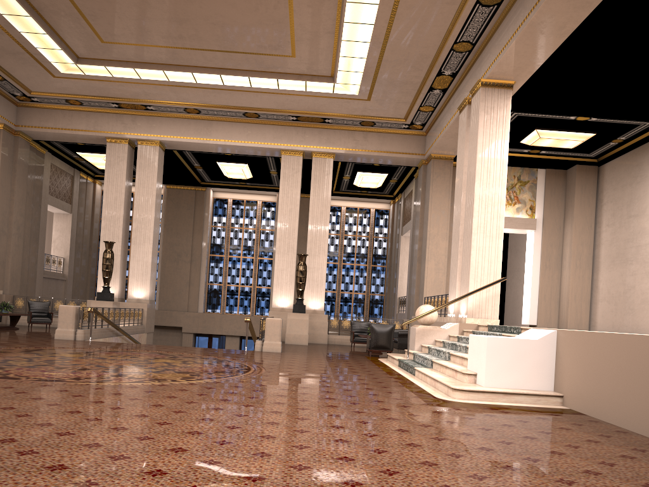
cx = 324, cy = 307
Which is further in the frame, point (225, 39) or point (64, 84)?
point (64, 84)

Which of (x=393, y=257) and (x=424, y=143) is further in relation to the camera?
(x=393, y=257)

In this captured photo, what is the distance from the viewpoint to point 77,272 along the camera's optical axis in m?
24.0

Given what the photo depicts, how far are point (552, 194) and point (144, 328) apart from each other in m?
14.3

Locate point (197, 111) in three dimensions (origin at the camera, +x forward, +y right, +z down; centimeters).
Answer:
(1801, -410, -631)

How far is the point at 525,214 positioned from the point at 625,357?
14.1 m

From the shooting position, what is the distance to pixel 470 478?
11.6 feet

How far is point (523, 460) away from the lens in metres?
4.08

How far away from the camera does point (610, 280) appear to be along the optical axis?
17.2 m

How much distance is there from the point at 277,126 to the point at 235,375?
12.4m

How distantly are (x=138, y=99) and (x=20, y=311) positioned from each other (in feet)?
26.8

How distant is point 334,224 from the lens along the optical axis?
26.0 metres

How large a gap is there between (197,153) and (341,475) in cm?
1874

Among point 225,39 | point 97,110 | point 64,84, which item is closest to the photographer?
point 225,39

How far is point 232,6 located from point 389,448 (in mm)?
11097

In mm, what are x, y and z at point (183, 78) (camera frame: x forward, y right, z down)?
(15610, -3942, -6407)

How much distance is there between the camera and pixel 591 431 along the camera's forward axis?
543 cm

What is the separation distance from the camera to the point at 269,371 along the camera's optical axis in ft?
29.3

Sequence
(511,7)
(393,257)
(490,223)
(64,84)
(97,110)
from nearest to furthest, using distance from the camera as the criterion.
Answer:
(511,7), (490,223), (64,84), (97,110), (393,257)

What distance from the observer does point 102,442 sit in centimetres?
383

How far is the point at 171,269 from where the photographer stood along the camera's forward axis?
25127 mm

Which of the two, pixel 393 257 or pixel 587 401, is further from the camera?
pixel 393 257

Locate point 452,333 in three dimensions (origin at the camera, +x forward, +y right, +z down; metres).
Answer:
(12.22, 2.81, 0.56)
